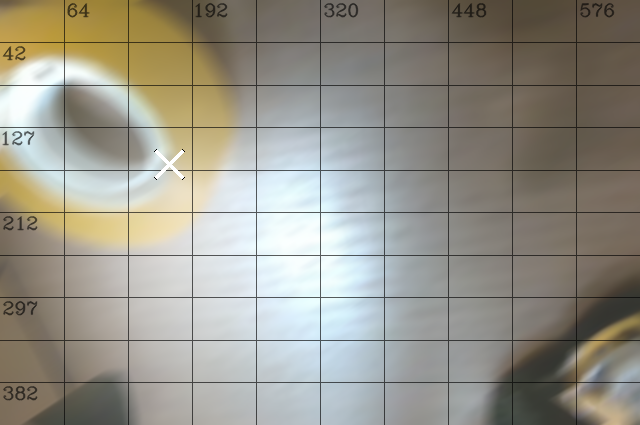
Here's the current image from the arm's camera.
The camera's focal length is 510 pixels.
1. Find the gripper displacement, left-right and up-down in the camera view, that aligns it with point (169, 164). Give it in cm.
2.9cm to the left, 3.8cm up.
